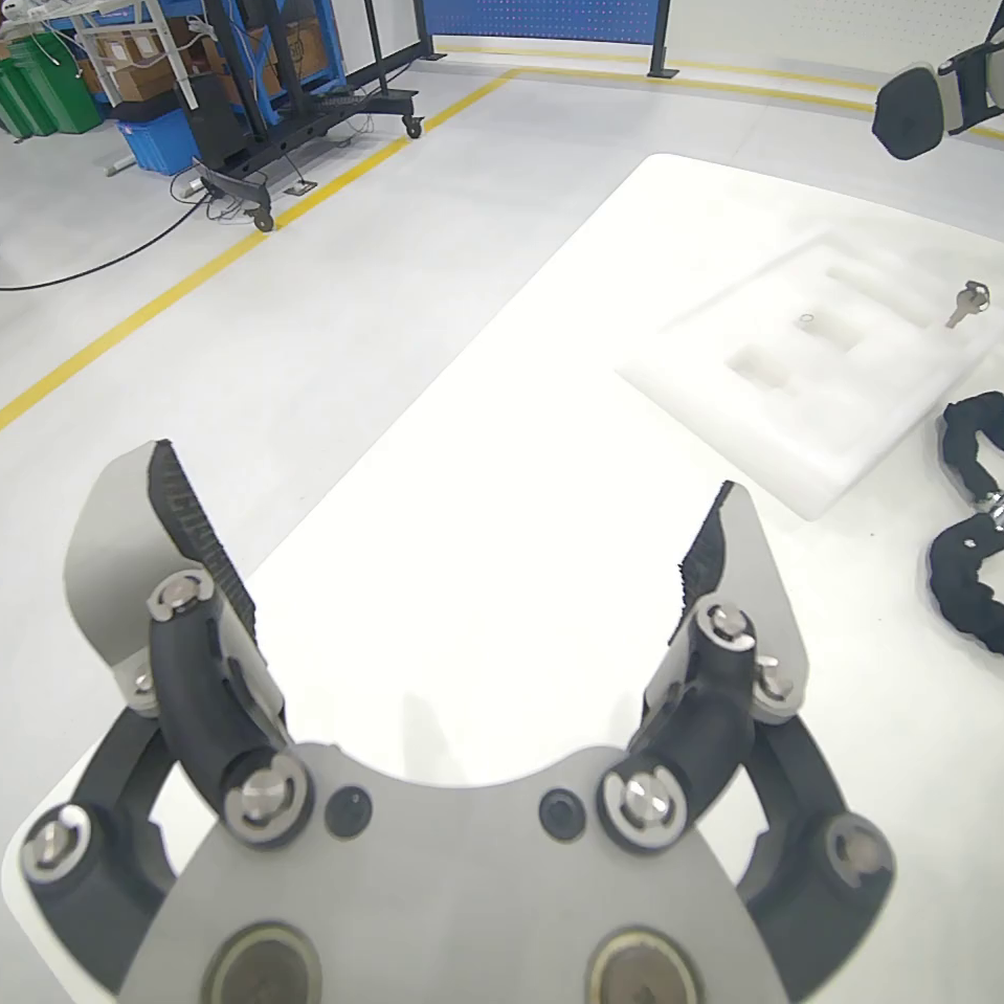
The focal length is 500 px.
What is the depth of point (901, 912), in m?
0.218
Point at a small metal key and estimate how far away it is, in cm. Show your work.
Pixel: (975, 295)
Edge pixels: (952, 328), (984, 284)
Span in the image = sqrt((984 - 952)^2 + (328 - 284)^2) = 54 px
Actual span: about 4.6 cm
Depth = focal length * actual span / span in the image = 500 * 4.6 / 54 = 42.6 cm
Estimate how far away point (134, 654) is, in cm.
8.6
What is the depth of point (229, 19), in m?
1.827
